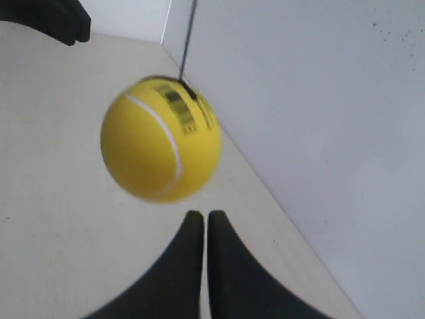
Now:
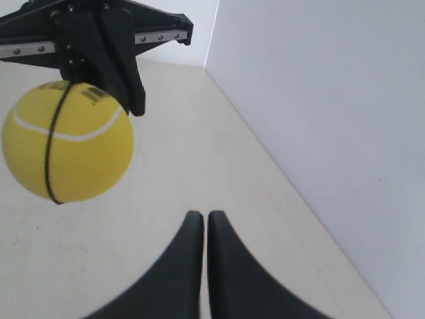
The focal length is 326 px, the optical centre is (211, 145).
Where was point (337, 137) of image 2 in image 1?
[293, 124]
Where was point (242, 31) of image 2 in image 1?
[202, 11]
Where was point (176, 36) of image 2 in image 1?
moved
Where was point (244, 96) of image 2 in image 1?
[203, 77]
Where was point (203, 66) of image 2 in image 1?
[160, 42]
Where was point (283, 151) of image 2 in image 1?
[242, 134]
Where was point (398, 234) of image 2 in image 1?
[341, 211]
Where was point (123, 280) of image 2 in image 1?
[102, 263]
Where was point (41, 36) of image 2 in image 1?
moved
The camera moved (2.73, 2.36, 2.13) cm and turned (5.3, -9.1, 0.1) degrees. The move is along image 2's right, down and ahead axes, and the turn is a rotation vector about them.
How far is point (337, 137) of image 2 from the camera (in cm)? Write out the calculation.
In image 1: (293, 124)
Lens distortion: small
Without the rotation = (293, 124) rotated by (-5.3, 9.1, -0.1) degrees = (351, 154)
Parallax in y = 154 - 137 = 17 px
Pixels from centre = 154 - 145 = 9 px
Depth = (focal length * move down - pixels from centre * move ahead) / parallax = (326 * 2.36 - 9 * 2.13) / 17 = (769.36 - 19.17) / 17 = 750.19 / 17 = 44.1 cm
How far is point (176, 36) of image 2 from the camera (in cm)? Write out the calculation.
In image 1: it moved, so can't triangulate
Depth by eye: about 25.3 cm
